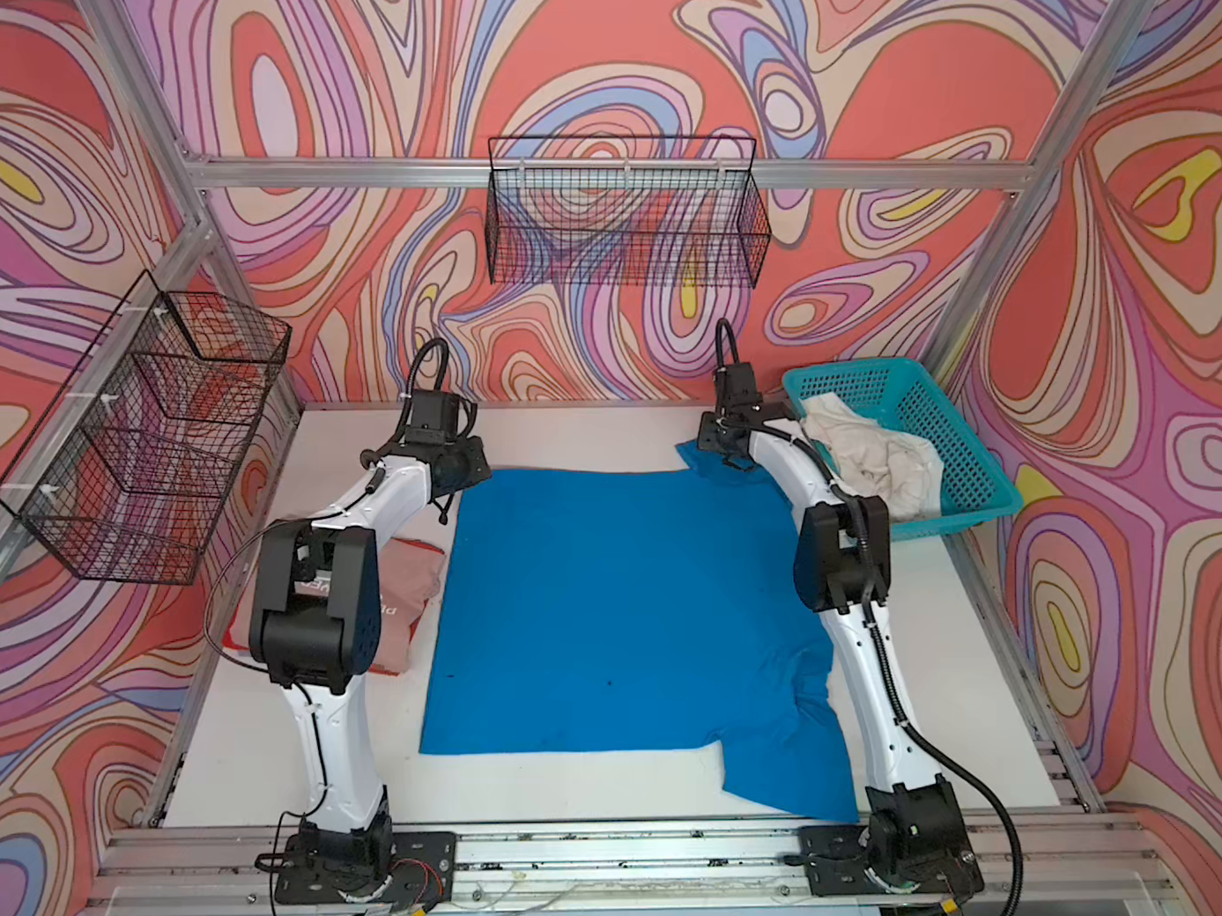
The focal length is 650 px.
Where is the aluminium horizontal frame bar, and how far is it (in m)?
(486, 173), 0.895 m
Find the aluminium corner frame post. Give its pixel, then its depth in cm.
(236, 268), 103.0 cm
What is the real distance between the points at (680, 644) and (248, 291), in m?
0.892
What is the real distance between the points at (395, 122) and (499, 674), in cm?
77.9
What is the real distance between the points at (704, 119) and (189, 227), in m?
0.758
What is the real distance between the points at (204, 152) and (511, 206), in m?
0.433
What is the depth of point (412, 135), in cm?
91.0
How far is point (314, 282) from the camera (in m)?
1.080
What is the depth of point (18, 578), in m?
0.652
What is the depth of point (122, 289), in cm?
76.8
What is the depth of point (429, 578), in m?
0.959
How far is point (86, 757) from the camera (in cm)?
74.0
